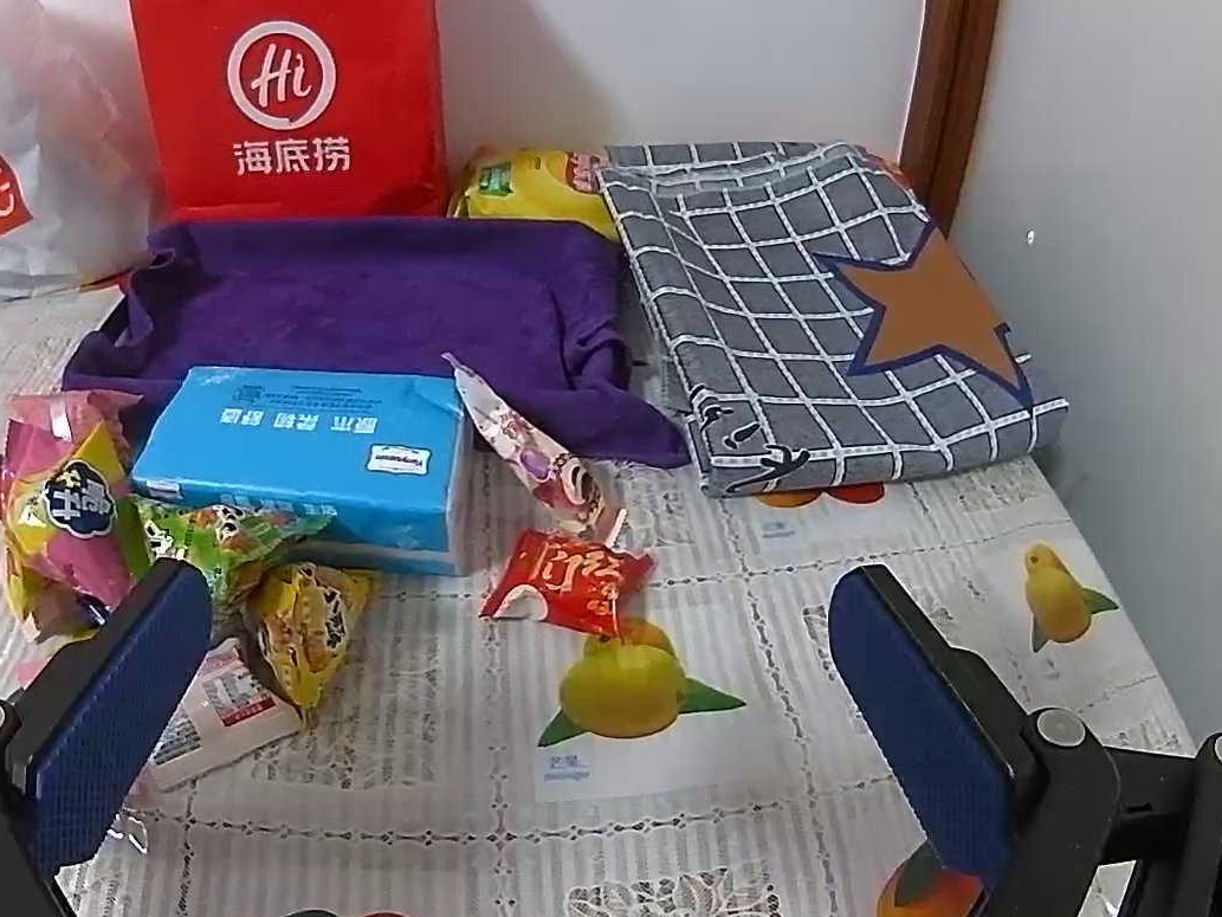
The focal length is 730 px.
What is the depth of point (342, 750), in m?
0.256
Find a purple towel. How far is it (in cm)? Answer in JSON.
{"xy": [522, 297], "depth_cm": 51.2}
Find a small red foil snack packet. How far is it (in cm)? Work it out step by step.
Position in the image: (562, 580)
Edges: (560, 625), (574, 538)
Span in the image = √((574 − 560)² + (625 − 538)²) = 88 px
Real span ≈ 3.9 cm
Distance = focal length × real span / span in the image = 730 × 3.9 / 88 = 32.4 cm
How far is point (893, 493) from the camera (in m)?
0.369
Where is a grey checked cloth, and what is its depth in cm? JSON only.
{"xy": [732, 233], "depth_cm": 53.4}
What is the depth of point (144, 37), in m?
0.453
